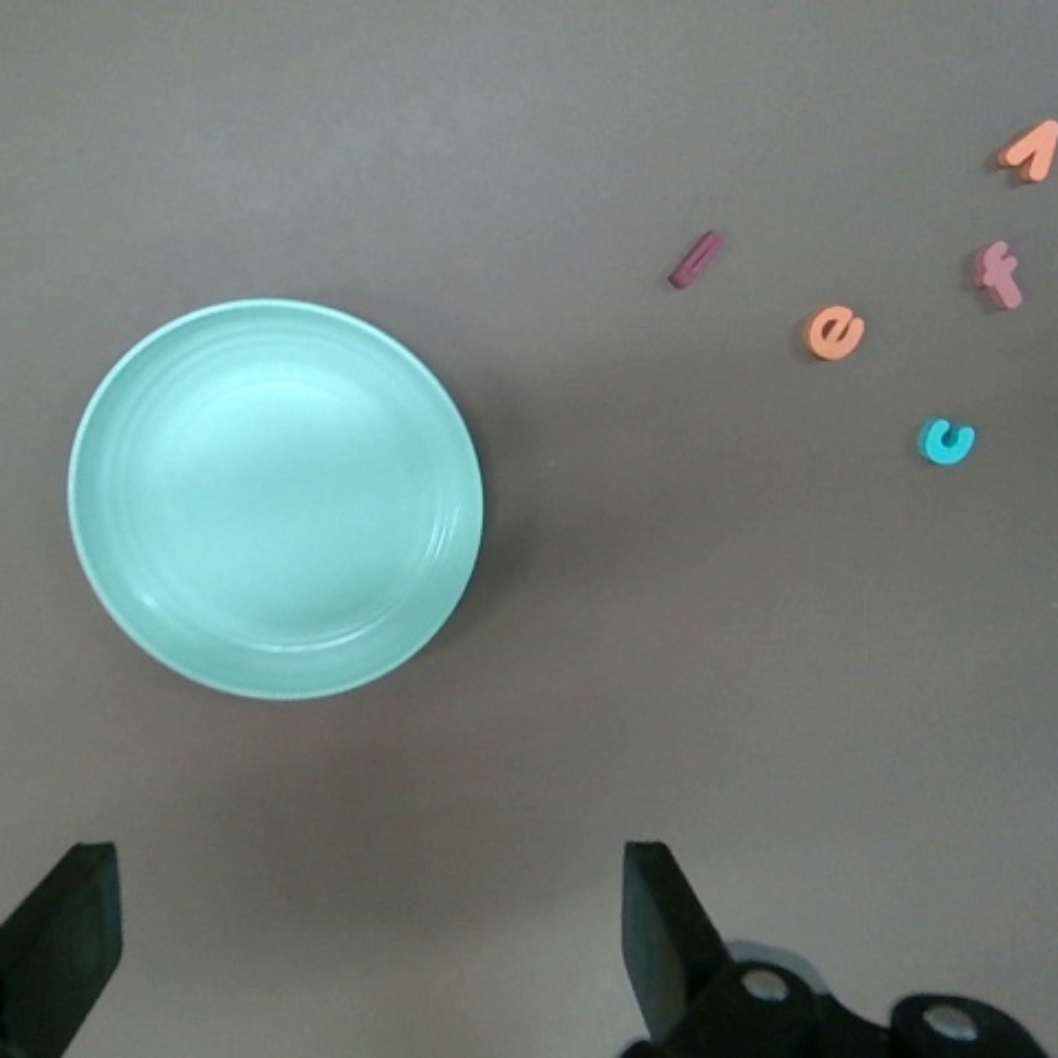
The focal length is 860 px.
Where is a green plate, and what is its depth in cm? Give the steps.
Location: (276, 497)
Opposite edges: (69, 499), (481, 499)
Size in the image = 481 - 69 = 412 px
True size ≈ 19.7 cm
Distance from the camera = focal length * true size / size in the image = 860 * 19.7 / 412 = 41.1 cm
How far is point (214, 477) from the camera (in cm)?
42.2
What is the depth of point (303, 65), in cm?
37.7
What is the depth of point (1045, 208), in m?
0.406
